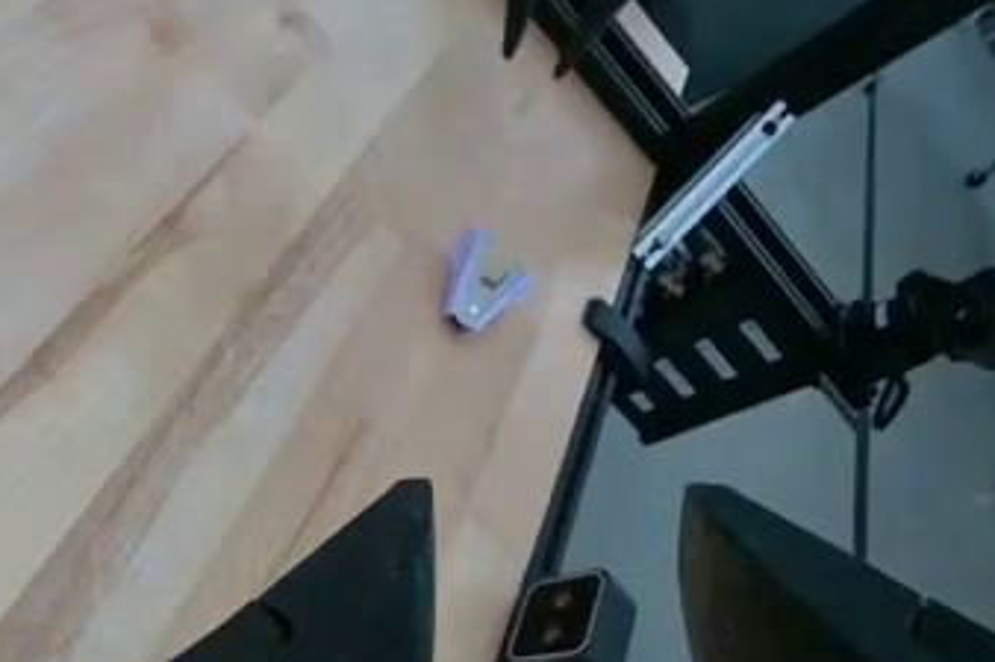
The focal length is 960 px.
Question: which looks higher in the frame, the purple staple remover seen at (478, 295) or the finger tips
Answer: The purple staple remover seen at (478, 295).

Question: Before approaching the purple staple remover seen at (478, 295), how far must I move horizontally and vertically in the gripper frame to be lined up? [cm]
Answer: 0.4 cm left, 9.3 cm down.

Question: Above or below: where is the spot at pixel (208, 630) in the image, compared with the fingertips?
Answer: Below.

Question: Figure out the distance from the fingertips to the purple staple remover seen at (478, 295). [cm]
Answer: Approximately 40.1 cm.

